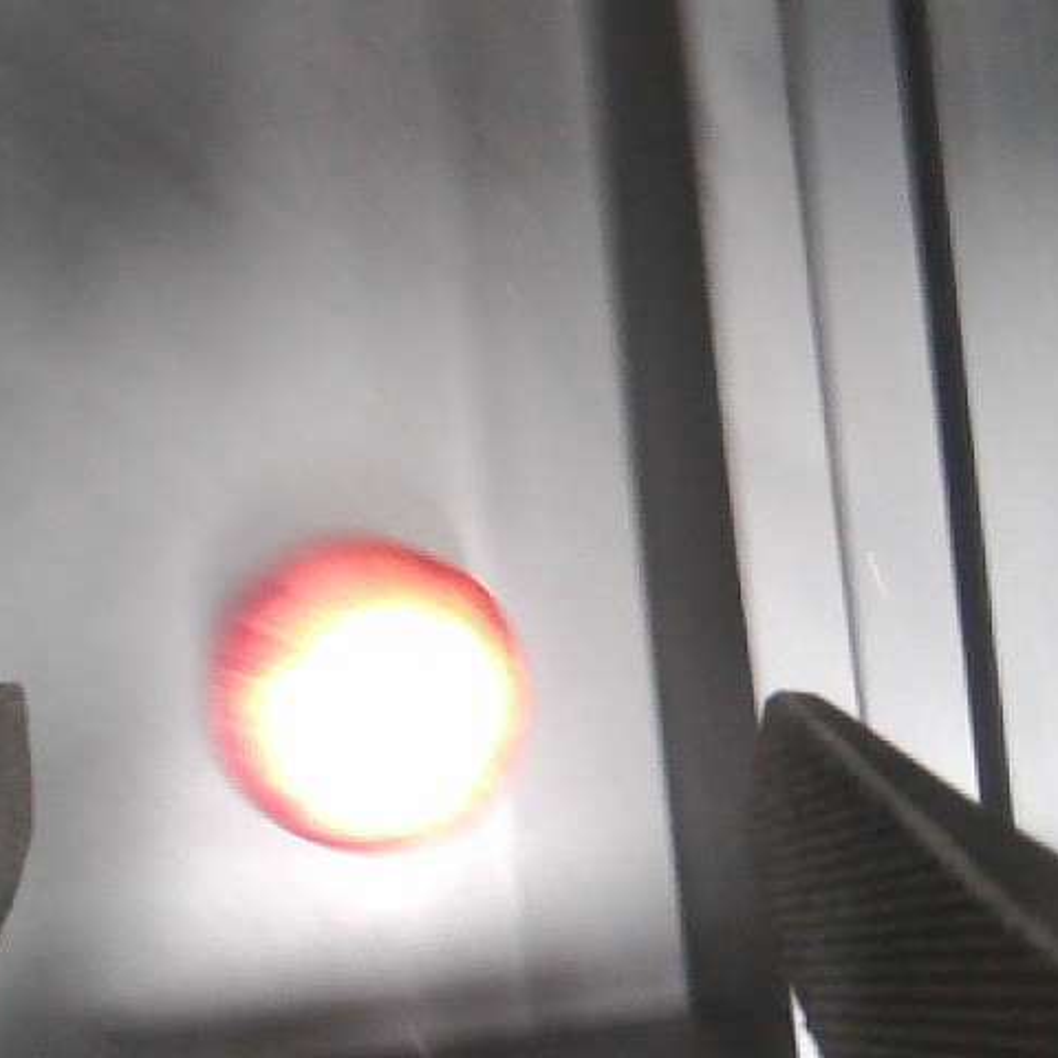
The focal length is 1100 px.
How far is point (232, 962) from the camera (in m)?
0.311
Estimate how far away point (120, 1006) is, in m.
0.308
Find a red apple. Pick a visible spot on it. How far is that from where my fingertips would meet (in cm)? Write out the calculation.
Where the fingertips would meet: at (399, 770), depth ≈ 12.0 cm
Red apple: at (369, 695), depth ≈ 25.2 cm
Forward = object depth - fingertip depth = 25.2 - 12.0 = 13.2 cm
Right of the fingertips ≈ -0.7 cm
Down from the fingertips ≈ 1.6 cm
Straight-line distance = √(forward² + right² + down²) = √(13.2² + (-0.7)² + 1.6²) = 13.3 cm
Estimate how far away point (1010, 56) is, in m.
0.339
